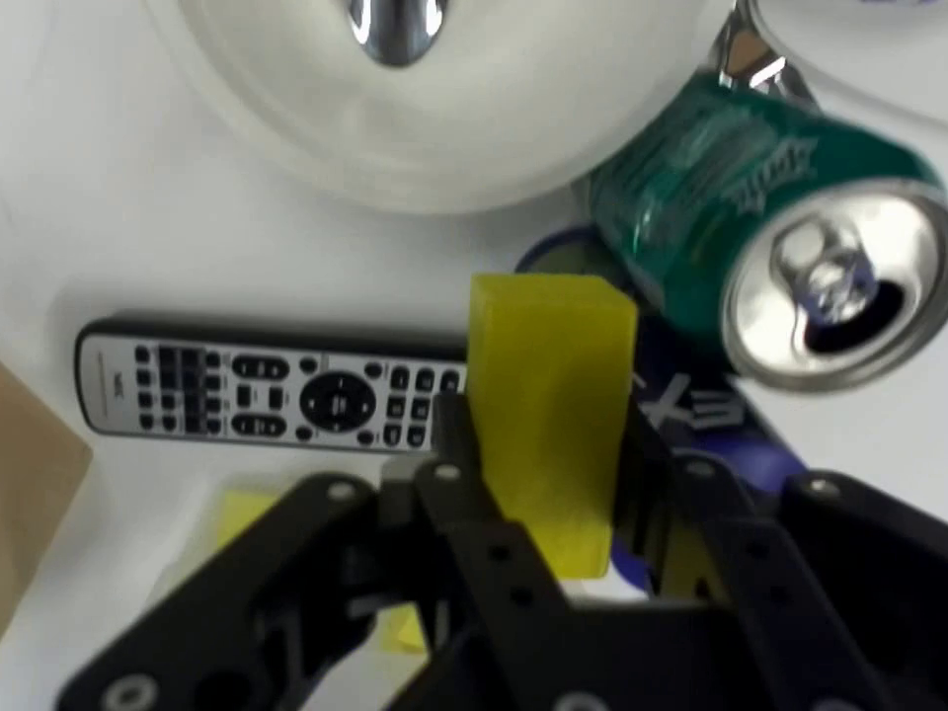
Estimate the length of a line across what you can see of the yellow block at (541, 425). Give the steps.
Physical size ≈ 3.0 cm
Edge pixels: (474, 421), (622, 430)
Size in the image = sqrt((622 - 474)^2 + (430 - 421)^2) = 148 px
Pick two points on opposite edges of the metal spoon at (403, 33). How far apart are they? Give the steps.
Physical size ≈ 2.5 cm
Edge pixels: (354, 33), (436, 33)
Size in the image = 436 - 354 = 82 px
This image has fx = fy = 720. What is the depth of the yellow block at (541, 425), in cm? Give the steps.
Depth = focal length * physical size / size in the image = 720 * 3.0 / 148 = 14.6 cm
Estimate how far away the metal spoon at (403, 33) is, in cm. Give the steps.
Depth = focal length * physical size / size in the image = 720 * 2.5 / 82 = 22.0 cm
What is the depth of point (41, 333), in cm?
28.3
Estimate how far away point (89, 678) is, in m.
0.08
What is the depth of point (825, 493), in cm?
11.8
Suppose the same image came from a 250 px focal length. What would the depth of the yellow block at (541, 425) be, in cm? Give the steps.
Depth = focal length * physical size / size in the image = 250 * 3.0 / 148 = 5.1 cm
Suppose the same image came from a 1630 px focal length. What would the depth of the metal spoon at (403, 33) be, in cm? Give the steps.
Depth = focal length * physical size / size in the image = 1630 * 2.5 / 82 = 49.7 cm
